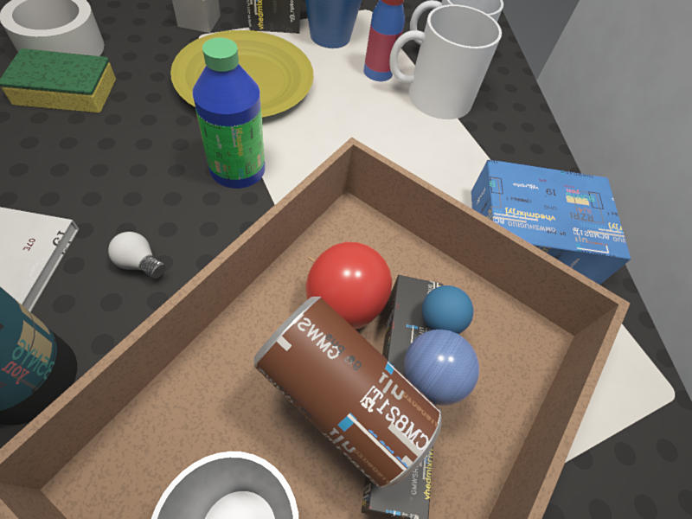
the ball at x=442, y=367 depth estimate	12.4 in
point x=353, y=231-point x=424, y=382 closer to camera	point x=424, y=382
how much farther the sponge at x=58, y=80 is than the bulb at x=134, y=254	4.2 in
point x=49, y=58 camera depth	21.2 in
